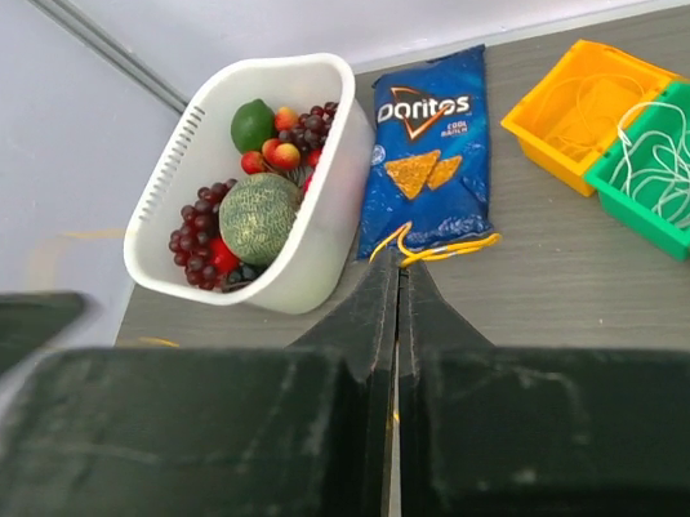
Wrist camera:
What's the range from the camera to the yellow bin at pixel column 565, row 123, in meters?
approx. 0.632 m
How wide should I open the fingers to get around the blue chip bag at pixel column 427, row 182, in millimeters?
approx. 155 mm
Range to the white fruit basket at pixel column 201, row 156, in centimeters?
approx. 73.7 cm
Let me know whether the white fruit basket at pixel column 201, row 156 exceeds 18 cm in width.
yep
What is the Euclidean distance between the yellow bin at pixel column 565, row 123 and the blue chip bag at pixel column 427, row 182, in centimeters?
approx. 18.9 cm
